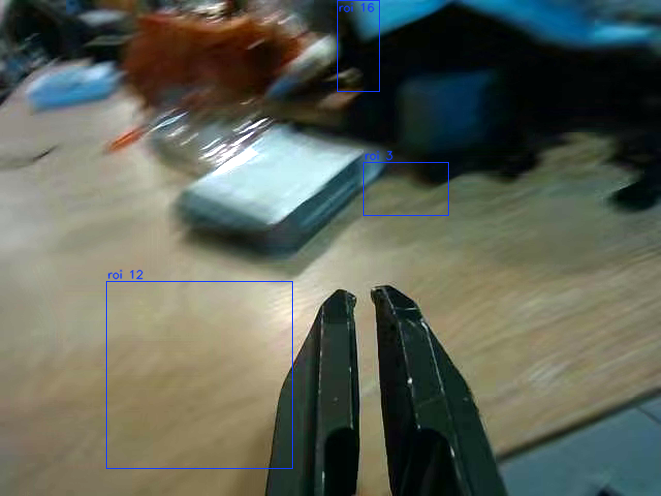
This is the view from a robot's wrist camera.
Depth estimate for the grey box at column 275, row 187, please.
0.220m or so.
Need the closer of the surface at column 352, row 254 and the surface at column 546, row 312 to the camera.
Looks like the surface at column 546, row 312.
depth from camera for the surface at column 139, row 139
Roughly 0.359m from the viewpoint.
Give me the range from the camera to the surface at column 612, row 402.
Roughly 0.138m from the viewpoint.
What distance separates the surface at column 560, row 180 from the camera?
Roughly 0.239m from the viewpoint.
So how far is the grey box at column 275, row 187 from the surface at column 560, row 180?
About 0.160m apart.
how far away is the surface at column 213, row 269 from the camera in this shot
That's 0.210m.
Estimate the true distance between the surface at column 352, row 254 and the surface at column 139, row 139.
Somewhere around 0.251m.
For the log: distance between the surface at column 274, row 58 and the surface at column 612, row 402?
Best guess: 0.310m.
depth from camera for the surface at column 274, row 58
That's 0.330m.
